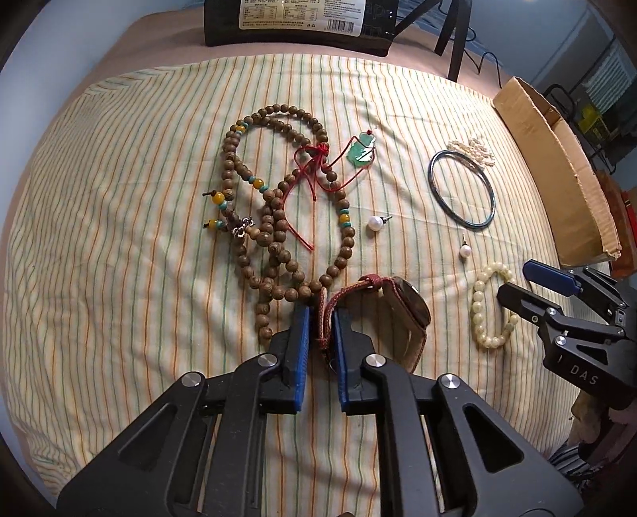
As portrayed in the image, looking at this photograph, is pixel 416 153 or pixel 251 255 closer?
pixel 251 255

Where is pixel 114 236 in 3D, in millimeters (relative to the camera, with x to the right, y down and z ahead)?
(-129, -9, 114)

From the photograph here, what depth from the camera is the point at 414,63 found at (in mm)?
244

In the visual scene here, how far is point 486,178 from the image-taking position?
0.175 meters

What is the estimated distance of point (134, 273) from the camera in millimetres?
111

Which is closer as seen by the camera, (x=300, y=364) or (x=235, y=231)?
(x=300, y=364)

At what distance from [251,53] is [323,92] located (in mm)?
115

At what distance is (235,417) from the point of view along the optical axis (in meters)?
0.048

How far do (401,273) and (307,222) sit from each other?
0.062 meters

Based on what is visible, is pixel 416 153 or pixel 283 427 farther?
pixel 416 153

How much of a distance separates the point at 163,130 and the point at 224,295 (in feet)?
0.439

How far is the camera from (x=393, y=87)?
0.198 m

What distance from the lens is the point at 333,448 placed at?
101mm

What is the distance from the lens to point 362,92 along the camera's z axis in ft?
0.613

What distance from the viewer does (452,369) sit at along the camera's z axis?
0.404ft

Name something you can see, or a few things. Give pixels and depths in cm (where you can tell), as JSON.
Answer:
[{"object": "long wooden bead necklace", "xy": [275, 222]}, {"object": "wristwatch", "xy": [405, 306], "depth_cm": 11.3}, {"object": "striped cloth", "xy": [119, 222], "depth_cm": 11.7}]

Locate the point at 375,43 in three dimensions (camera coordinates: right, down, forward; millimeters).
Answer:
(72, -263, 222)

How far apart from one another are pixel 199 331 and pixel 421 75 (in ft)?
1.082
